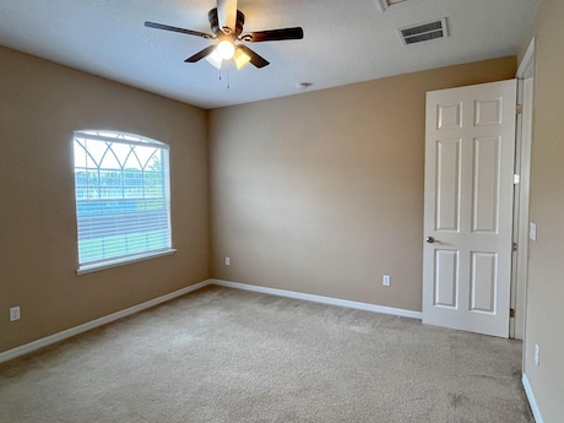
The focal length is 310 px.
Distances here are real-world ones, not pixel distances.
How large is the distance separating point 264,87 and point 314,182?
1.33 m

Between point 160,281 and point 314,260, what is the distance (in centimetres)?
207

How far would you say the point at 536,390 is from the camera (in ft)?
6.53

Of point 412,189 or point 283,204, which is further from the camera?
point 283,204

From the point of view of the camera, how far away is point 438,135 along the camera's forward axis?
10.6 feet

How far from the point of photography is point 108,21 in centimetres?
231

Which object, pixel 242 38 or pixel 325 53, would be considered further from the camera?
pixel 325 53

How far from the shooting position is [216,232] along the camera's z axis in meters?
4.95

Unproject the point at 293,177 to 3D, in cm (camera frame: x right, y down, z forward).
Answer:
(15, -47, 426)

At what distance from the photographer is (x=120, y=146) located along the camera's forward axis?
3.71 meters

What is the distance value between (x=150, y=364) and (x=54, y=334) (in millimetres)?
1206

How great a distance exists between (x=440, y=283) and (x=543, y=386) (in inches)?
58.9

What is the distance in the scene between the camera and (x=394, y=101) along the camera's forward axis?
3.55 meters

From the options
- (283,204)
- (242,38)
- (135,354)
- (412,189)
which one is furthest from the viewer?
(283,204)

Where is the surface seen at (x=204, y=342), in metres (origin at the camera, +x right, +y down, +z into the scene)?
(-0.76, 1.27, 3.05)

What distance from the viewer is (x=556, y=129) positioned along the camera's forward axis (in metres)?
1.72

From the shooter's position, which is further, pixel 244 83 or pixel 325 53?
pixel 244 83

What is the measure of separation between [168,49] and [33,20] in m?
0.95

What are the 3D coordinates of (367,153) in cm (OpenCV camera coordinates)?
(101, -69, 375)

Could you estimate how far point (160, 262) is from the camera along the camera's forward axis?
418cm

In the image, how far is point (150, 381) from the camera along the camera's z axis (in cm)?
241

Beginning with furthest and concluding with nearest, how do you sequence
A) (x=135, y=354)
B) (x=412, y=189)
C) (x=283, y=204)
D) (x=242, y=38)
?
1. (x=283, y=204)
2. (x=412, y=189)
3. (x=135, y=354)
4. (x=242, y=38)

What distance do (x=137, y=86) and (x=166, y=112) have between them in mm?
501
